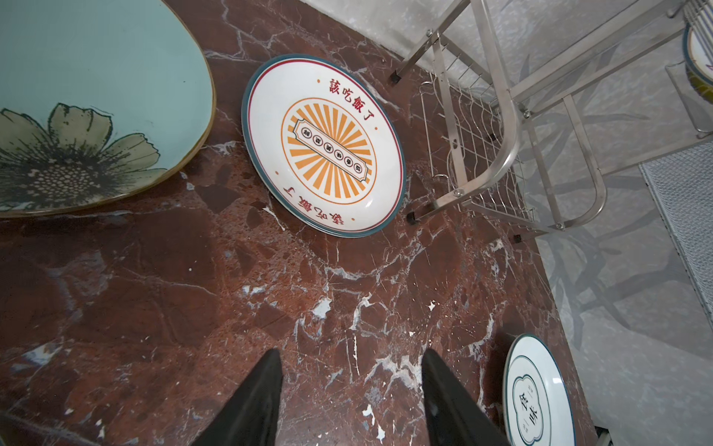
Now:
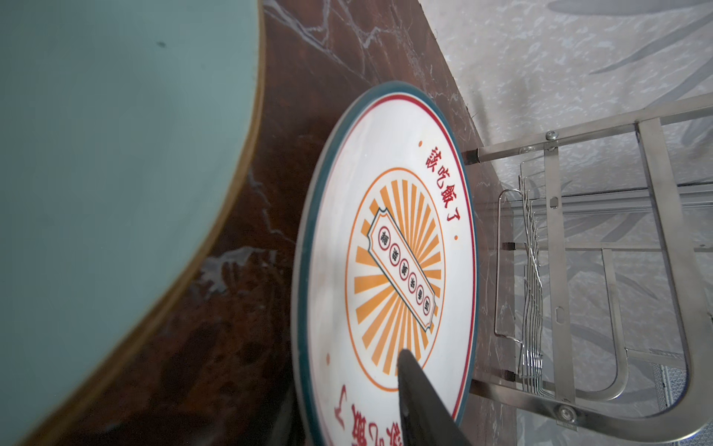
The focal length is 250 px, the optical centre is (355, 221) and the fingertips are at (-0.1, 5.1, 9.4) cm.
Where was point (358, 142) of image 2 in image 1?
[265, 92]
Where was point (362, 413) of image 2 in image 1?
[308, 201]
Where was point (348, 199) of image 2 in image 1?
[272, 116]
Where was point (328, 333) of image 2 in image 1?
[276, 165]
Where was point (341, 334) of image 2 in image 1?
[286, 169]
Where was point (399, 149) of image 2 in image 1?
[302, 88]
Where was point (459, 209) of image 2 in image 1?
[371, 110]
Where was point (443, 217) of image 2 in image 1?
[360, 119]
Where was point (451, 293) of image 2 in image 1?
[381, 161]
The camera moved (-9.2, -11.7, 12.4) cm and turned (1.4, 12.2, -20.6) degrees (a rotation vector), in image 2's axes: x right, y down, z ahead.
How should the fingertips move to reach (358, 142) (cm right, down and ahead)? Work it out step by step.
Match in image 1: (265, 92)
Lens distortion: small
Without the rotation = (265, 92) rotated by (-1.4, -12.2, 20.6) degrees = (259, 54)
Parallax in x = 259 − 358 = -99 px
Pixels from centre = 259 − 355 = -96 px
Depth = (focal length × move right − pixels from centre × move ahead) ÷ parallax = (250 × (-9.2) − (-96) × 12.4) ÷ (-99) = (-2300 − (-1190.4)) ÷ (-99) = -1109.6 ÷ (-99) = 11.2 cm
Right of the camera ≈ 0.1 cm
Down from the camera ≈ -3.3 cm
From the fingertips = (right, down, depth) − fingertips = (0.1, -3.3, 11.2) − (-0.1, 5.1, 9.4) = (0.2, -8.4, 1.8) cm
Would closing now pinch that exact spot? no
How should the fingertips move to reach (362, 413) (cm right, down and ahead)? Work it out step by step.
Match in image 1: (308, 201)
Lens distortion: small
Without the rotation = (308, 201) rotated by (-1.4, -12.2, 20.6) degrees = (261, 180)
Parallax in y = 180 − 413 = -233 px
Pixels from centre = 180 − 221 = -41 px
Depth = (focal length × move down − pixels from centre × move ahead) ÷ parallax = (250 × (-11.7) − (-41) × 12.4) ÷ (-233) = (-2925 − (-508.4)) ÷ (-233) = -2416.6 ÷ (-233) = 10.4 cm
Right of the camera ≈ 0.3 cm
Down from the camera ≈ 7.5 cm
From the fingertips = (right, down, depth) − fingertips = (0.3, 7.5, 10.4) − (-0.1, 5.1, 9.4) = (0.4, 2.4, 1.0) cm
Would closing now pinch that exact spot? no
